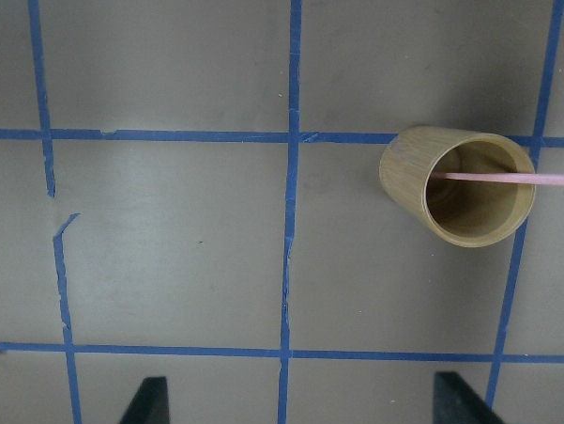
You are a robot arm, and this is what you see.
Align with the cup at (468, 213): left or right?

right

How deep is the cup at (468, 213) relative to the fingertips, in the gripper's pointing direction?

approximately 0.215 m

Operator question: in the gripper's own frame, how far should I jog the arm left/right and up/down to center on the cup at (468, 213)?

0.159 m right and 0.044 m up

